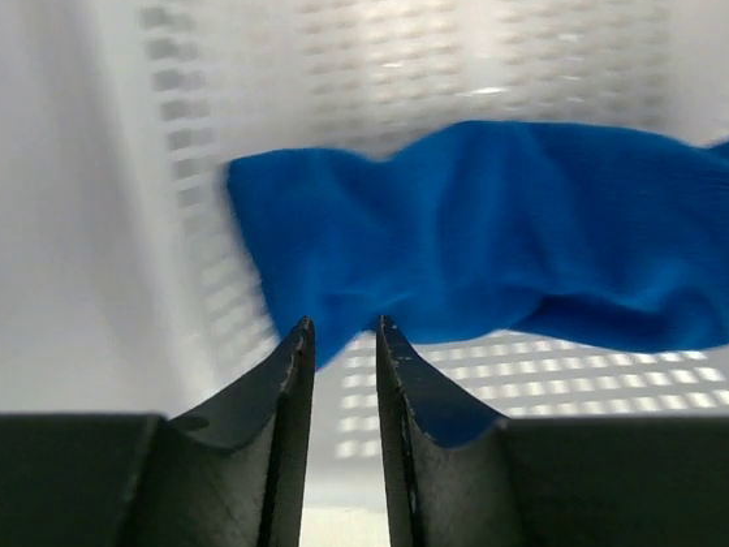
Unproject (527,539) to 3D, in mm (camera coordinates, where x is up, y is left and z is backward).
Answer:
(-19, -12, -35)

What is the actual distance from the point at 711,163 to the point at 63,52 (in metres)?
0.274

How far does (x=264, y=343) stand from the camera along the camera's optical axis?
29.1 cm

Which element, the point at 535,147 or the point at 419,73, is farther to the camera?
the point at 419,73

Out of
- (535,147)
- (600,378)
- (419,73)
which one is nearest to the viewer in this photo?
(535,147)

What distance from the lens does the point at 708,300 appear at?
203 mm

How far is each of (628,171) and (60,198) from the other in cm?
25.2

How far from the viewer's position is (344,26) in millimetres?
238

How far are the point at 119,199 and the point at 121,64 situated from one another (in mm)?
67

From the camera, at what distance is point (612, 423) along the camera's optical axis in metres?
0.033

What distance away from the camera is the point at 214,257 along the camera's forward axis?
0.280 m

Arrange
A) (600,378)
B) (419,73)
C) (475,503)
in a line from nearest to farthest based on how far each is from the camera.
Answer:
(475,503) → (419,73) → (600,378)

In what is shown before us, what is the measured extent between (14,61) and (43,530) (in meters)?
0.240

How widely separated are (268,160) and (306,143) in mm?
50

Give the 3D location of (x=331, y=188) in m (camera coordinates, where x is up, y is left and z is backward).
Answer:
(0.035, 0.014, -0.206)

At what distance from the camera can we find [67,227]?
235mm

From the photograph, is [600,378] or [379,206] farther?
[600,378]

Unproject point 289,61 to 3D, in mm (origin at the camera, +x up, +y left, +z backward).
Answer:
(105, 37, -244)

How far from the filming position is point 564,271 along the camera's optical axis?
0.214 m

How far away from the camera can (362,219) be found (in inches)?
8.24

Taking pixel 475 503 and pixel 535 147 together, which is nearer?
pixel 475 503

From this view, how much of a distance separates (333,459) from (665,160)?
0.813 ft

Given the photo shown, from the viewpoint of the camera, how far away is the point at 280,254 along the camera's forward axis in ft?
0.677
